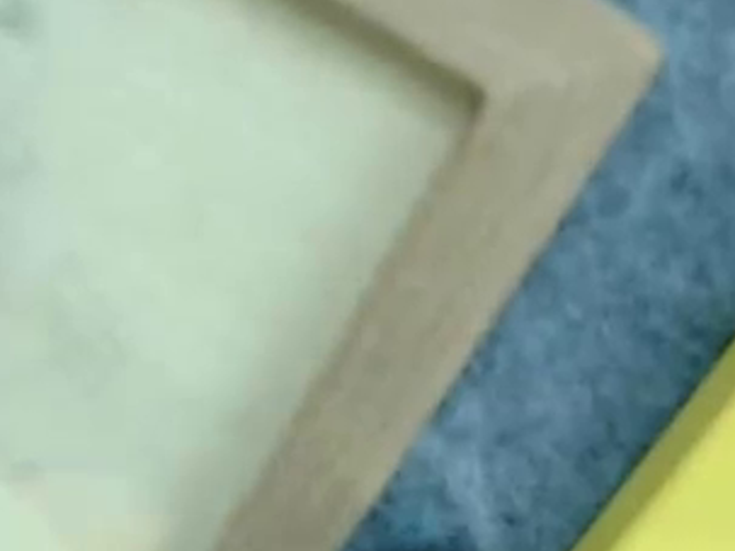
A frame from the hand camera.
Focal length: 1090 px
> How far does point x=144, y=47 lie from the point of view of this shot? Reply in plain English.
9.6 centimeters from the camera.
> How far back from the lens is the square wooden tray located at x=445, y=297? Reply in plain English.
Its depth is about 9.3 centimeters.
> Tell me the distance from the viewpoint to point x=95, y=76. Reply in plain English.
Roughly 9.8 centimeters from the viewpoint.
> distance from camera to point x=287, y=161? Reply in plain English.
9.7 centimeters.
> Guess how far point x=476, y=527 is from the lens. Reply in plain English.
Somewhere near 11.1 centimeters.
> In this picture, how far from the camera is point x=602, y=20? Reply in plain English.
Estimated at 8.3 centimeters.
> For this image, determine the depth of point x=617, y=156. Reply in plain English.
Approximately 9.5 centimeters.
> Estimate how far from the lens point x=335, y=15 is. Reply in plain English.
It's 8.8 centimeters away.
